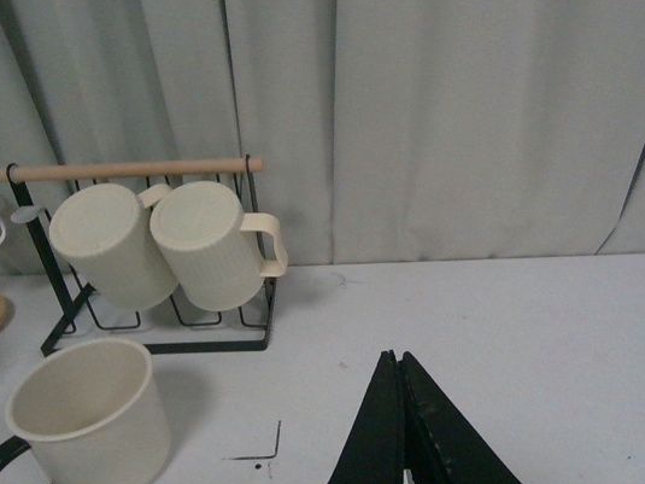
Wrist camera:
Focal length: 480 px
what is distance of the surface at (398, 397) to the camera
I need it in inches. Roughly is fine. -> Around 3in.
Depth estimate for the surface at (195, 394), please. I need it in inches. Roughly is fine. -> Around 17in.
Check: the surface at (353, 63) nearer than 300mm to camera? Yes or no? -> No.
